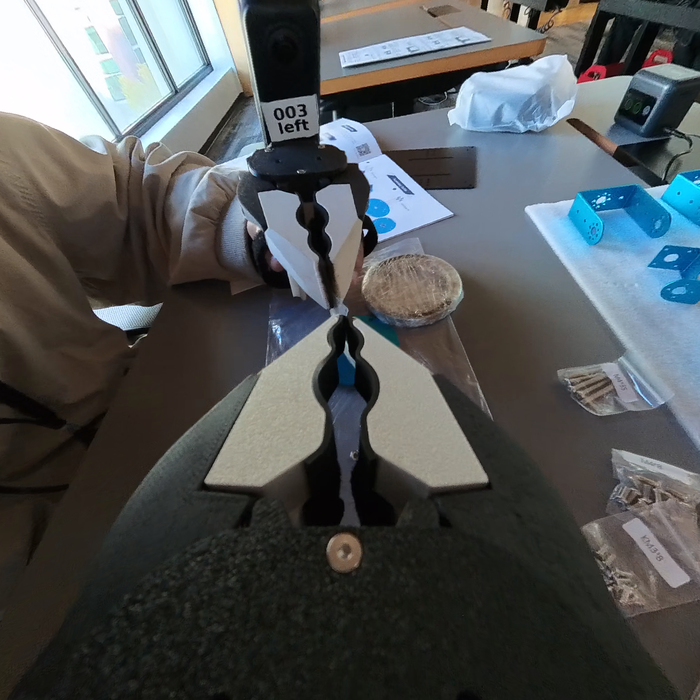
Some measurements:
What's the depth of the point at (x=459, y=381) in this frame?
A. 232 mm B. 110 mm
Answer:
A. 232 mm
Please compute the straight-line distance between the point at (x=244, y=259) and the point at (x=33, y=194).
A. 112 mm B. 206 mm
Answer:
B. 206 mm
Which object, the point at (x=33, y=194) or the point at (x=273, y=475), has more distance to the camera?
A. the point at (x=33, y=194) B. the point at (x=273, y=475)
Answer:
A. the point at (x=33, y=194)
I need to know: is the point at (x=264, y=49) nearer the camera than the point at (x=46, y=669) is?
A. Yes B. No
Answer:
B. No
Which is at less depth: the point at (x=72, y=512) or the point at (x=244, y=259)?
A. the point at (x=244, y=259) B. the point at (x=72, y=512)
Answer:
B. the point at (x=72, y=512)
Checking: how far is the point at (x=459, y=381) from the point at (x=264, y=49)?
A. 34 mm B. 66 mm C. 128 mm D. 250 mm
Answer:
D. 250 mm
